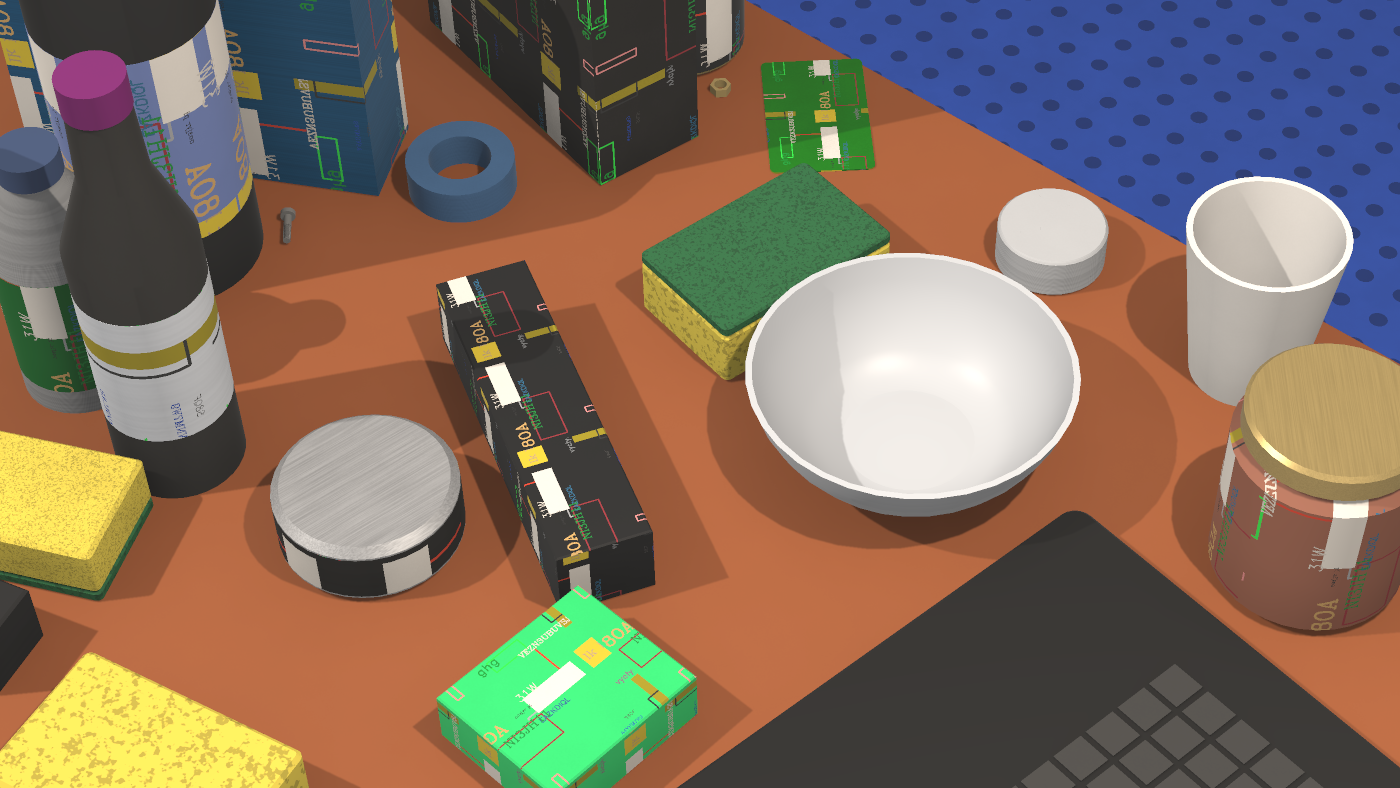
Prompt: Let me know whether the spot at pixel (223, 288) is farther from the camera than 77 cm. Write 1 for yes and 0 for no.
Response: 1

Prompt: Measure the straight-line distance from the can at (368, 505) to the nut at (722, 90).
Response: 34.6 cm.

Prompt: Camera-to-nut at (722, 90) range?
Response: 140.7 cm.

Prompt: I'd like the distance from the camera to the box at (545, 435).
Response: 120.1 cm.

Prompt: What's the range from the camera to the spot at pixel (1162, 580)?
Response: 117.4 cm.

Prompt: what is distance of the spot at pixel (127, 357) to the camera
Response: 116.1 cm.

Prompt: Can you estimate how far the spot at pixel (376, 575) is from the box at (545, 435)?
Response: 9.9 cm.

